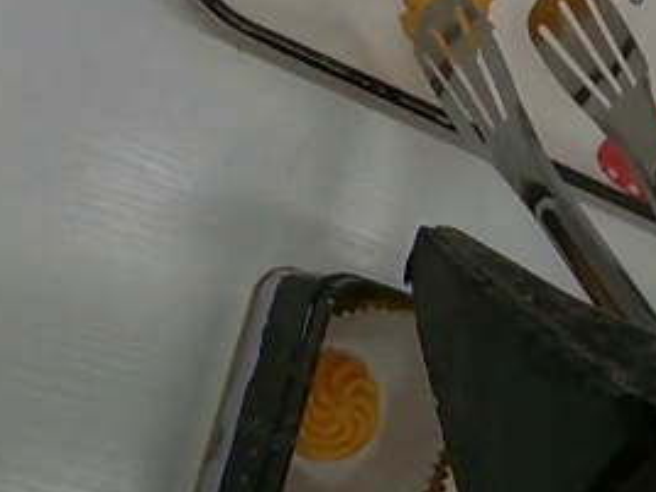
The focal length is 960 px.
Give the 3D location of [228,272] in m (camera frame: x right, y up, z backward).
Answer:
(-0.038, -0.010, -0.364)

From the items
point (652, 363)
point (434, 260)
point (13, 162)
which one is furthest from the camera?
point (13, 162)

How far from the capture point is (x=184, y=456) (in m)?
0.36

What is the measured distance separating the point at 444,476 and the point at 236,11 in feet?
0.62

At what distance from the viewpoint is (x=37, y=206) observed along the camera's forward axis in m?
0.33

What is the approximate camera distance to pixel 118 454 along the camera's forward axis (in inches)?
13.73

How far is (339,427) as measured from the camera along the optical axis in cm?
37.5

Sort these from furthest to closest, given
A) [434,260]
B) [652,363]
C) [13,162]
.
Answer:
[13,162] > [434,260] > [652,363]

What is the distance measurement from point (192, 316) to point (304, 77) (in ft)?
0.34

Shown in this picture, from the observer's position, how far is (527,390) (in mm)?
110

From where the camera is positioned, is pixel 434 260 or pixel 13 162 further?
pixel 13 162

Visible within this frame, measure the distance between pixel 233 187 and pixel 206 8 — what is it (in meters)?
0.07

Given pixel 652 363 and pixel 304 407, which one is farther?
pixel 304 407

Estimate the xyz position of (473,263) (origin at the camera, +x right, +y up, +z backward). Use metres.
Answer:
(0.018, -0.002, -0.130)

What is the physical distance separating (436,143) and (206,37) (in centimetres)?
11.0

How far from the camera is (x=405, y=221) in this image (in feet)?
1.31

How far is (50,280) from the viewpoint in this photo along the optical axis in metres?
0.33

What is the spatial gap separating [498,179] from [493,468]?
1.008 feet

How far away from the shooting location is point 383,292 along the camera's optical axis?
13.79 inches

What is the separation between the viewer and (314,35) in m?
0.37

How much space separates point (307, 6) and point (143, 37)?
6.8 cm

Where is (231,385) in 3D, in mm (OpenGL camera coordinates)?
(-37, -51, -361)
